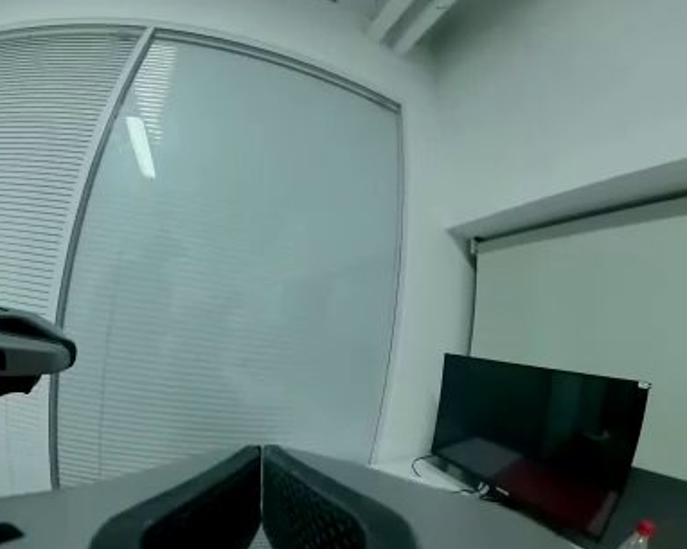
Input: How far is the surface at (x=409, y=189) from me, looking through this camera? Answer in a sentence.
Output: The surface at (x=409, y=189) appears at a camera distance of 1239 mm.
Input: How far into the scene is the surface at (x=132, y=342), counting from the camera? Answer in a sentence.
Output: The estimated depth of the surface at (x=132, y=342) from the camera is 613 mm.
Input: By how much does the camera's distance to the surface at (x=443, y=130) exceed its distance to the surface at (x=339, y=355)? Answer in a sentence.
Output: The depth gap between the surface at (x=339, y=355) and the farther surface at (x=443, y=130) is 525 mm.
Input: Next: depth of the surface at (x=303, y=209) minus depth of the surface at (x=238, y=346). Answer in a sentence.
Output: The additional distance from the camera to the surface at (x=303, y=209), beyond the surface at (x=238, y=346), is 192 mm.
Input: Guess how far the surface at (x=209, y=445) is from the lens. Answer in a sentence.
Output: The surface at (x=209, y=445) lies at roughly 674 mm from the camera.
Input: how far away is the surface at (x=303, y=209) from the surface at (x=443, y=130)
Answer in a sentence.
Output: From the surface at (x=443, y=130) to the surface at (x=303, y=209) it is 1034 mm.
